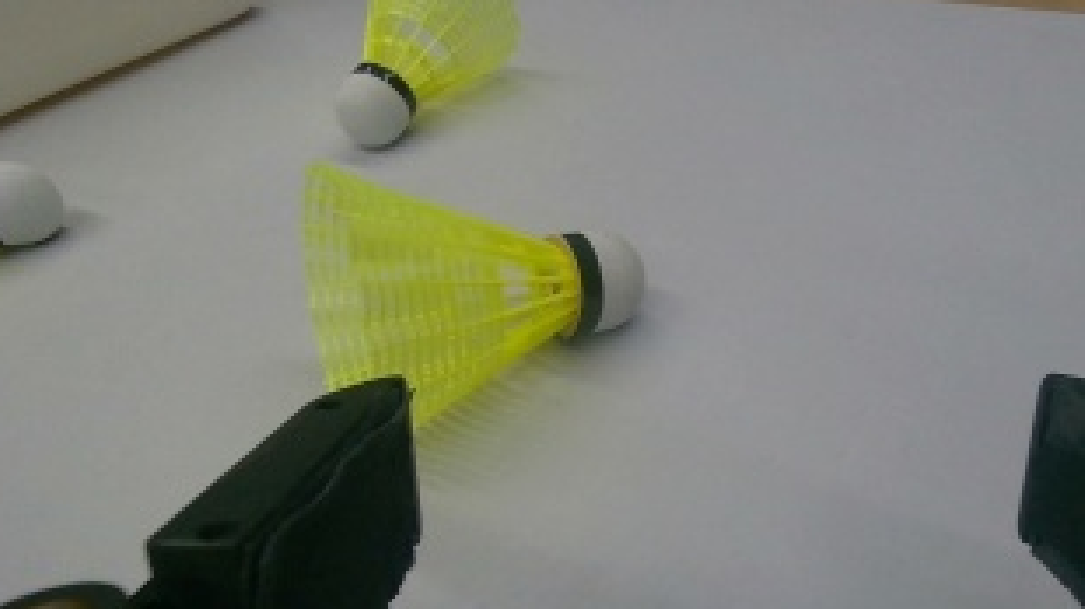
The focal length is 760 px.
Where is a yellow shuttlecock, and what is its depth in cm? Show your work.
Pixel: (446, 292)
Endpoints: (428, 421), (478, 221)
Size in pixels = sqrt((478 - 428)^2 + (421 - 221)^2) = 206 px
True size: about 4.6 cm
Depth = focal length * true size / size in pixels = 760 * 4.6 / 206 = 17.0 cm
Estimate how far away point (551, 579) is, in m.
0.149
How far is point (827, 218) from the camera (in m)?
0.238
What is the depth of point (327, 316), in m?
0.190
